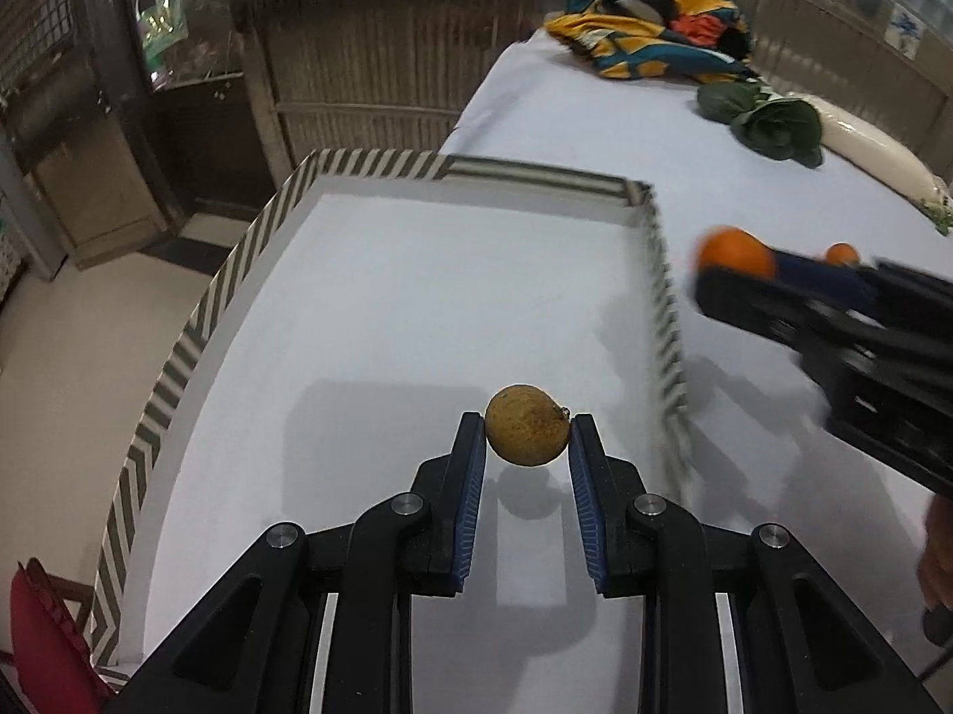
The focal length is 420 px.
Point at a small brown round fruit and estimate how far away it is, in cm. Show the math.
Pixel: (527, 434)
Edge pixels: (527, 385), (527, 466)
Size in pixels = 466 - 385 = 81 px
Real size ≈ 2.4 cm
Depth = focal length × real size / size in pixels = 420 × 2.4 / 81 = 12.4 cm
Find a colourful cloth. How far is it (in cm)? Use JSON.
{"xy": [655, 29], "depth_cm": 40.1}
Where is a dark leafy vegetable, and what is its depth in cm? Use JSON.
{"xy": [776, 123], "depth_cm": 37.0}
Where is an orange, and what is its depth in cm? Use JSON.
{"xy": [736, 251], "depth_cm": 13.3}
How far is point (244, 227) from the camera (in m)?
1.326
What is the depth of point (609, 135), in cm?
33.9
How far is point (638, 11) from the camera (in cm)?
45.9
